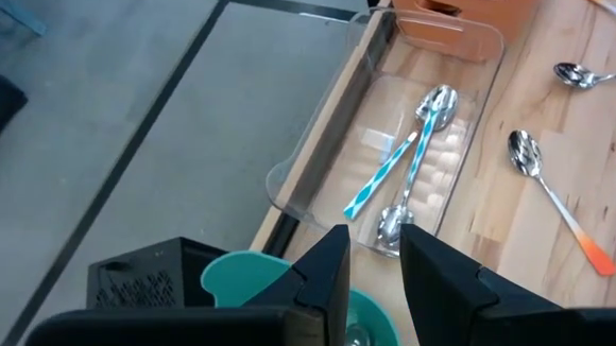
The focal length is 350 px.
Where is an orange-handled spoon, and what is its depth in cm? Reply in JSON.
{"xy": [523, 145], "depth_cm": 37.7}
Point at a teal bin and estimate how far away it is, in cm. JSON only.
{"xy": [241, 272], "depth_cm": 32.4}
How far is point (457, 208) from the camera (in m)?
0.39
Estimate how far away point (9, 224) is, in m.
1.62
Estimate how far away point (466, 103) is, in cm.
43.3
